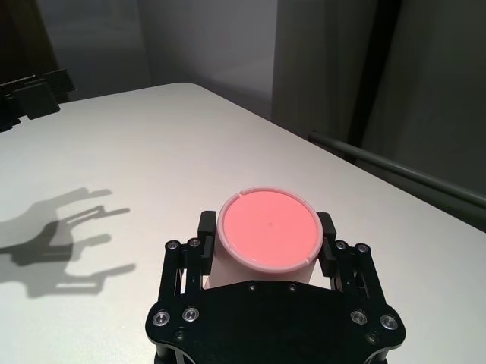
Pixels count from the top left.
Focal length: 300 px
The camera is 217 millimeters above the table.
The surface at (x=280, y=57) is 89 millimeters above the table.
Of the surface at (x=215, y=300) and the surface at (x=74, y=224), the surface at (x=74, y=224) is lower.
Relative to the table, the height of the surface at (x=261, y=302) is 118 millimeters.
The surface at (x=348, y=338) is 116 millimeters above the table.
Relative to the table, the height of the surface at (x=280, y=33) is 131 millimeters.
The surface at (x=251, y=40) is 112 millimeters above the table.
